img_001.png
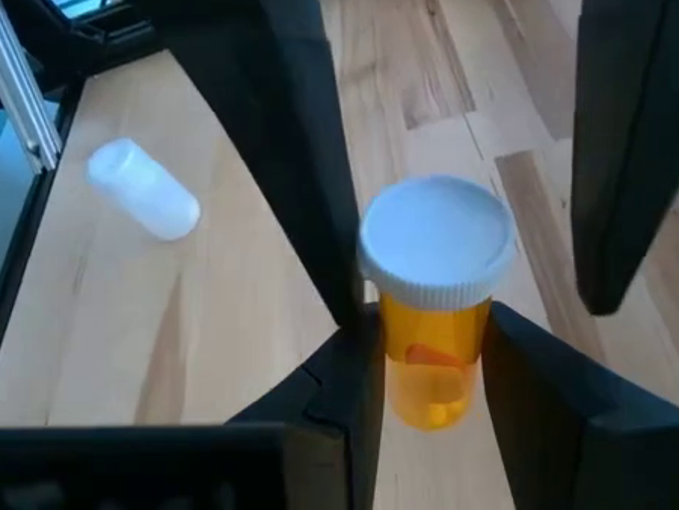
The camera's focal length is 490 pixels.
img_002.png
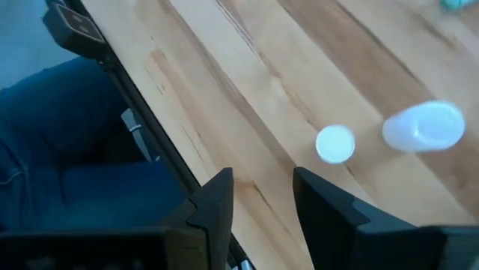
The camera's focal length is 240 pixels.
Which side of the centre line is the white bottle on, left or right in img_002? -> right
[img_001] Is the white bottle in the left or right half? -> left
